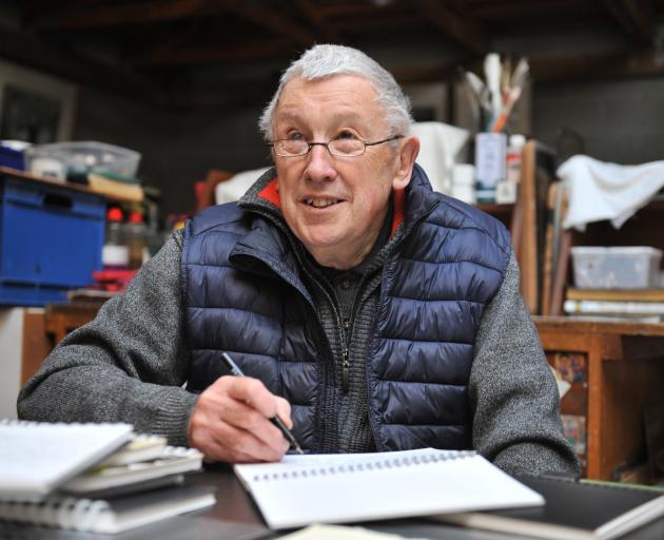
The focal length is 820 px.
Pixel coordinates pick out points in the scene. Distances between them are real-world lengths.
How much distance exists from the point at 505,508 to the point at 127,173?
333cm

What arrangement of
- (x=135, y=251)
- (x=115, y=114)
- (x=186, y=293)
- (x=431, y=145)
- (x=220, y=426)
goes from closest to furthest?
(x=220, y=426), (x=186, y=293), (x=431, y=145), (x=135, y=251), (x=115, y=114)

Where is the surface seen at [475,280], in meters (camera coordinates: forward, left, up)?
(1.48, -0.26, -0.02)

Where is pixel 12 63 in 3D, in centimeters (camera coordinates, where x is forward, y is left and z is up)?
(611, 238, 153)

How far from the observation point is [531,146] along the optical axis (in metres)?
2.60

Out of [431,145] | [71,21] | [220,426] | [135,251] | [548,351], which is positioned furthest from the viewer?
[71,21]

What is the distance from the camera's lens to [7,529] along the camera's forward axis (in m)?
0.70

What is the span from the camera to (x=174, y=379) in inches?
59.9

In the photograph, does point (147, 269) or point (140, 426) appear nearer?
point (140, 426)

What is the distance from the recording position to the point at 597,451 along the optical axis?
2.15 meters

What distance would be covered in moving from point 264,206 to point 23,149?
6.54 feet

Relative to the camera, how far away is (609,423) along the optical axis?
7.37 ft

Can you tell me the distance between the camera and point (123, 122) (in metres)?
7.36

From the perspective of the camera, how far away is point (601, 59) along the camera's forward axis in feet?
19.5

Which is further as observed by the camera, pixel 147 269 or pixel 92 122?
pixel 92 122

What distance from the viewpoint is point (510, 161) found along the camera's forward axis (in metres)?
2.69

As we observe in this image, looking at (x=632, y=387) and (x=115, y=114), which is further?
(x=115, y=114)

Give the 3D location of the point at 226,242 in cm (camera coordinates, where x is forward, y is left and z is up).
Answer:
(153, 20, 5)

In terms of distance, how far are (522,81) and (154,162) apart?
521cm

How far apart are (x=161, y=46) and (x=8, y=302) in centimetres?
462

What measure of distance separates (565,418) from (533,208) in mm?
683

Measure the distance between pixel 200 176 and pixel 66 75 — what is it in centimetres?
146

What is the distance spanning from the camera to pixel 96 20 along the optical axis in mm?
6055
